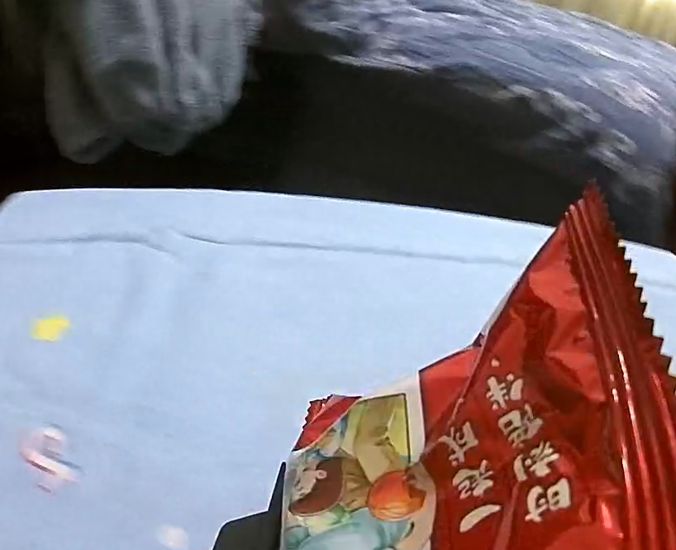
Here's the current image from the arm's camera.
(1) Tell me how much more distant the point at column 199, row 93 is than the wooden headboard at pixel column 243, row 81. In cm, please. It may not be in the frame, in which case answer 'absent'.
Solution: absent
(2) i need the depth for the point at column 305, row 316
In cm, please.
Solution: Roughly 26.5 cm
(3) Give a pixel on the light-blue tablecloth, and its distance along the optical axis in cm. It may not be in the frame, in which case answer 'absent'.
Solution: column 163, row 375, 22.4 cm
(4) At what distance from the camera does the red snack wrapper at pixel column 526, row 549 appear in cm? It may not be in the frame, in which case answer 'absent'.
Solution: Roughly 5.6 cm
